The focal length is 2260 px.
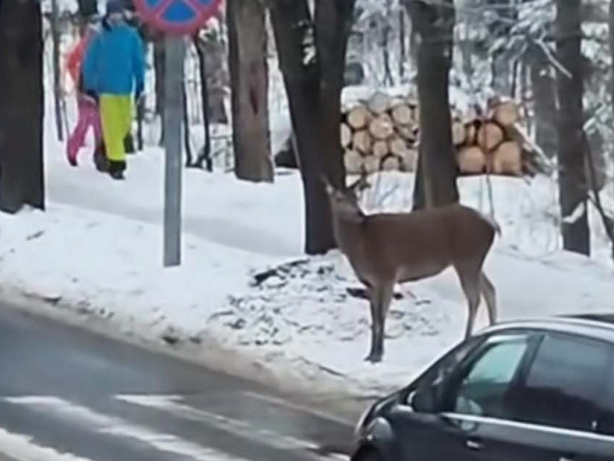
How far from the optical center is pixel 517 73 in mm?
40647

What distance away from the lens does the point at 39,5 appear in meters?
24.1

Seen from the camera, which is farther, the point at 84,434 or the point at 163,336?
the point at 163,336

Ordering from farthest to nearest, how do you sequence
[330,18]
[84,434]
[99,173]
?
[99,173] > [330,18] > [84,434]

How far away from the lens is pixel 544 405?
390 inches

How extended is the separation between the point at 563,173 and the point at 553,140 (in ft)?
30.0

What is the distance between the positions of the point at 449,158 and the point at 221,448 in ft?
37.4

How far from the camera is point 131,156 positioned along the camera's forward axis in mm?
29519

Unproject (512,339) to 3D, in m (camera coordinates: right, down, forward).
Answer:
(0.94, 0.50, 10.36)

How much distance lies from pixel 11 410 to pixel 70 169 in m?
12.0

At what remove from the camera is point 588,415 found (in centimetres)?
958

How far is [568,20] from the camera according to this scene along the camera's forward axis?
30.8 meters

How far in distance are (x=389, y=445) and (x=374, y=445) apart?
19 centimetres

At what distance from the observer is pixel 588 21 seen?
3640cm

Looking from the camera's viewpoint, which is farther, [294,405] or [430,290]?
[430,290]

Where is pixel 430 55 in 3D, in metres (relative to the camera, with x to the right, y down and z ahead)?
(1.40, -1.97, 25.54)

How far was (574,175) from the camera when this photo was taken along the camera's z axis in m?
32.3

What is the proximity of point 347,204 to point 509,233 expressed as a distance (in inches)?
795

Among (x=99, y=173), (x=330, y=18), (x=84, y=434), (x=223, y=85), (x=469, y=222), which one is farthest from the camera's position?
(x=223, y=85)

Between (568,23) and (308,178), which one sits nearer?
(308,178)

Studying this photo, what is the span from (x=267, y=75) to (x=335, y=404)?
19.3m

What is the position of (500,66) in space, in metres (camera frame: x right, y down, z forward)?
(3.25, -2.75, 37.96)

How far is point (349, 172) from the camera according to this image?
3554 centimetres
